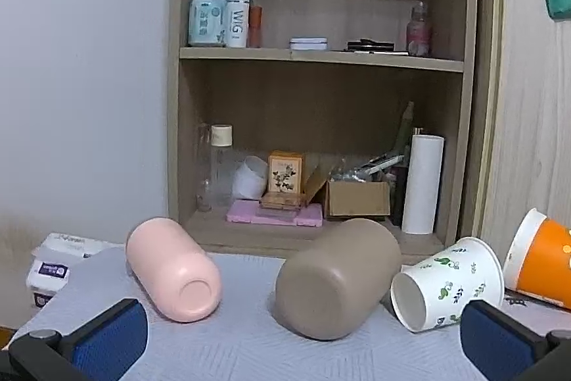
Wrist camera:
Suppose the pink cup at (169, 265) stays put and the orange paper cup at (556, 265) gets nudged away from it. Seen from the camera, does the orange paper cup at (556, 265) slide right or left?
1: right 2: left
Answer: 1
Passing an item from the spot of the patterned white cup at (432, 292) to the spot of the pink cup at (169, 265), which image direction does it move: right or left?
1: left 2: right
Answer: 1
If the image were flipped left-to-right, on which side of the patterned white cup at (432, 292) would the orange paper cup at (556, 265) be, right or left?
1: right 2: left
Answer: 2
